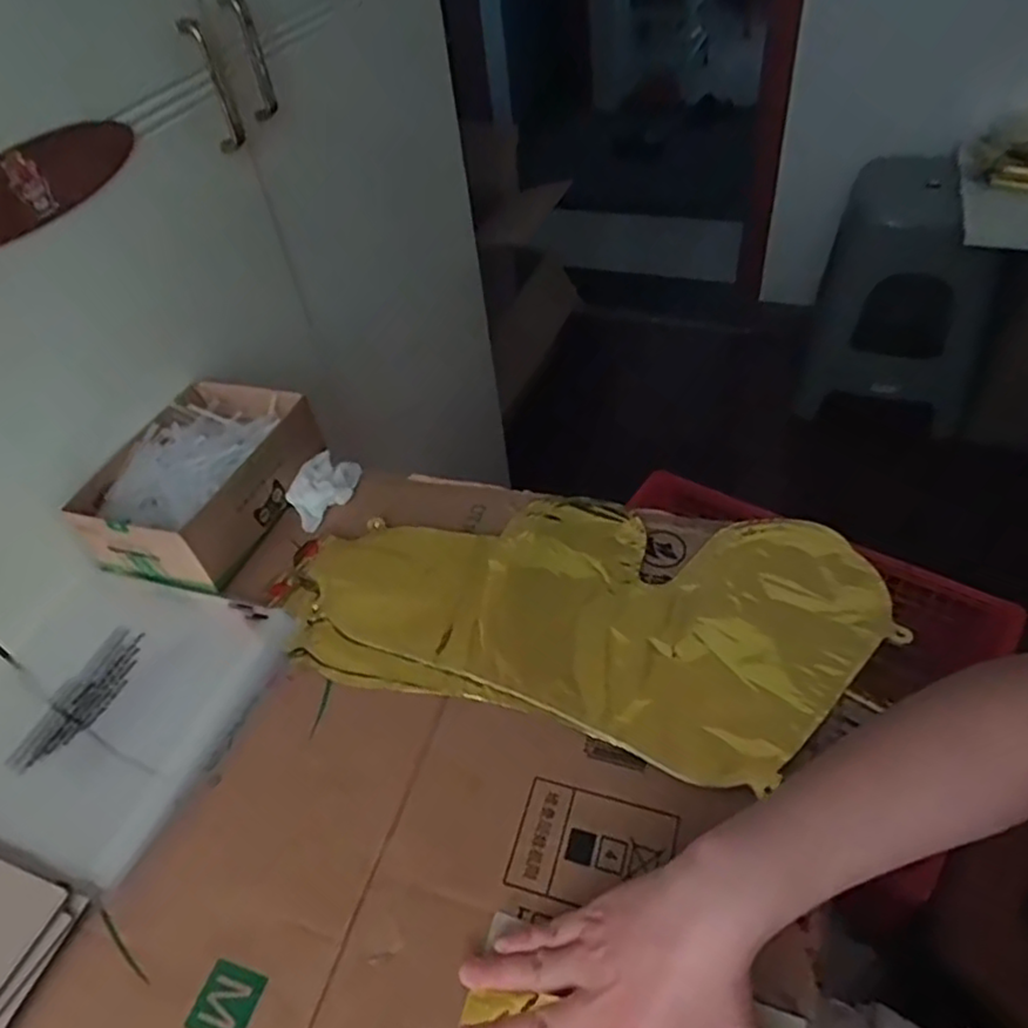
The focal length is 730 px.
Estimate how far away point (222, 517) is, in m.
0.603
